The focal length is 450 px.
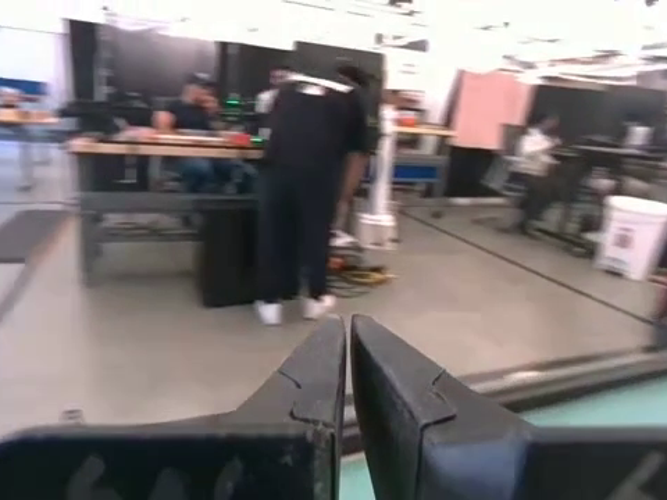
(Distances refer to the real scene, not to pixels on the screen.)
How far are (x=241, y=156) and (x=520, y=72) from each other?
3.42 meters

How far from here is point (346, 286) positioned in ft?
9.40

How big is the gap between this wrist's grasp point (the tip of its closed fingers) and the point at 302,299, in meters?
2.48

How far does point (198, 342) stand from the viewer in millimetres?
2069

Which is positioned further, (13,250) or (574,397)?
(13,250)

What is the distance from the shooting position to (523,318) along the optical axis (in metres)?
2.62

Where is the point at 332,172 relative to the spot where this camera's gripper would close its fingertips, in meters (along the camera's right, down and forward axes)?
(-0.011, -0.385, 2.032)

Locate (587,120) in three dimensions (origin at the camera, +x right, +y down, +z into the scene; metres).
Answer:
(2.298, -1.182, 4.216)

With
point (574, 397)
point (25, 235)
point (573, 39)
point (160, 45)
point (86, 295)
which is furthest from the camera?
point (573, 39)

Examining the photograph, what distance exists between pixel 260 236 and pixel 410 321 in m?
0.94

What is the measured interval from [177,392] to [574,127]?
4.17m

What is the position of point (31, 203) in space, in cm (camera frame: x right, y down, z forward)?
(-266.3, -41.1, 378.4)

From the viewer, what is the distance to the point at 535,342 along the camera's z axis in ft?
7.80

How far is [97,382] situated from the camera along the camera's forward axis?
168.4 cm

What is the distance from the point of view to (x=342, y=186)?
7.365 feet

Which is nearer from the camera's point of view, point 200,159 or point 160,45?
point 200,159

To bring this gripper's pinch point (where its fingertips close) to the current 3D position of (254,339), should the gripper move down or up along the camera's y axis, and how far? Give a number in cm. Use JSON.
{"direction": "down", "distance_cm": 41.2}

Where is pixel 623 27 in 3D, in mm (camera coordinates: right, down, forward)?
(2639, -2039, 4256)

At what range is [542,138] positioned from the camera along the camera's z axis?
438.7 centimetres

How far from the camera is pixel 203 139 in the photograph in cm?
261.2

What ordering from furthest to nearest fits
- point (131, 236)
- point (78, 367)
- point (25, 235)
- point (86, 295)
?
1. point (25, 235)
2. point (131, 236)
3. point (86, 295)
4. point (78, 367)

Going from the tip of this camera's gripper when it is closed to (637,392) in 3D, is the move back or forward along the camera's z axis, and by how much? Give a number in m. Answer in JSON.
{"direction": "forward", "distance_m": 0.343}

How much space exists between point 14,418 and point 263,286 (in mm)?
1247

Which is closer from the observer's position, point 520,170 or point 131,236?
point 131,236

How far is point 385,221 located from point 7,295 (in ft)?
8.29

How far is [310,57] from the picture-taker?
2.90m

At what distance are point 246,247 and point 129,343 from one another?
779 millimetres
